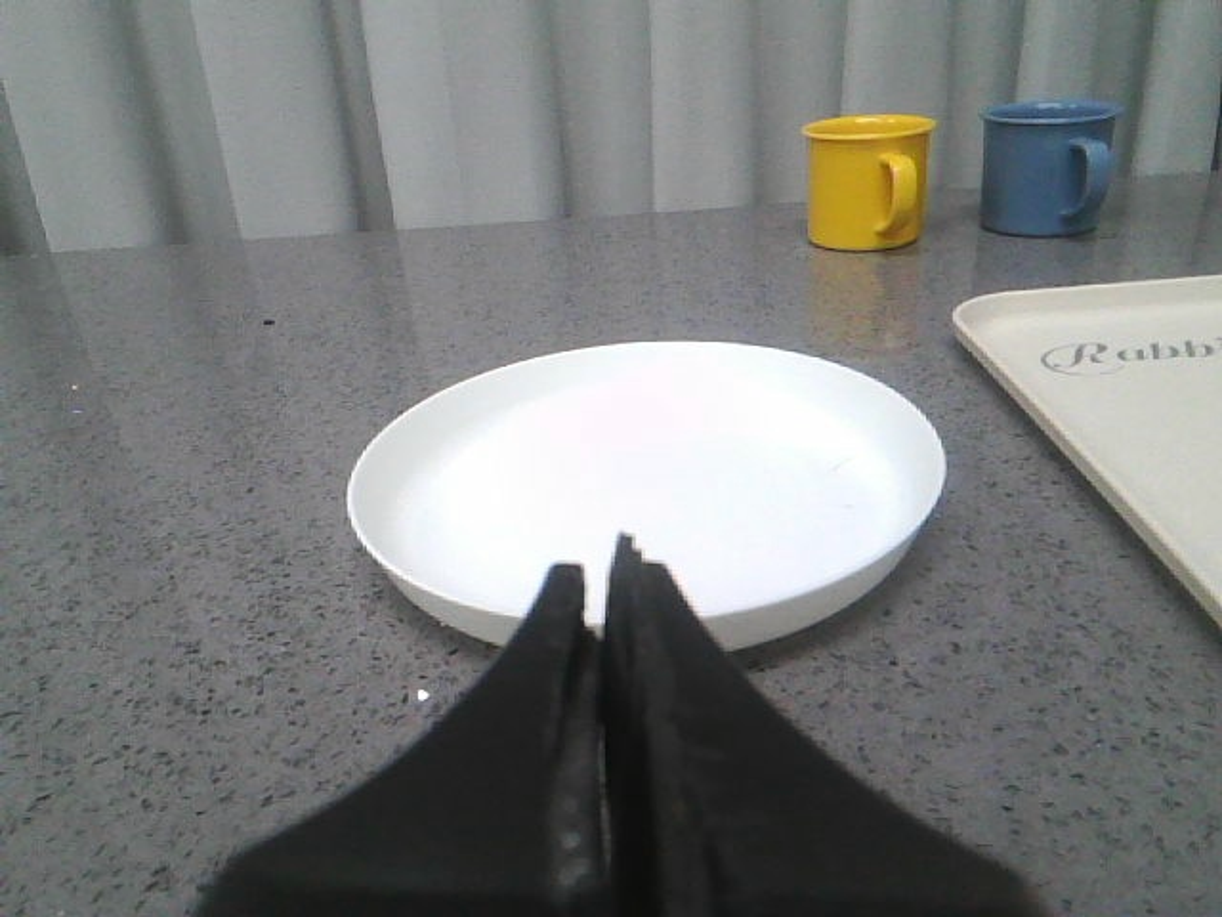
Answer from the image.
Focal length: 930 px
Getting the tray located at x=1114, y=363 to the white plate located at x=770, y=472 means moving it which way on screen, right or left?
left
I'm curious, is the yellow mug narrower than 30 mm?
no
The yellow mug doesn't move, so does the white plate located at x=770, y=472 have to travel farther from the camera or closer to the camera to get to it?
farther
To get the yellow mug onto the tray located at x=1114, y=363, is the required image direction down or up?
down
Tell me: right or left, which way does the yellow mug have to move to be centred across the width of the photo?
left
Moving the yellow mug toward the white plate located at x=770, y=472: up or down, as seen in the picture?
down
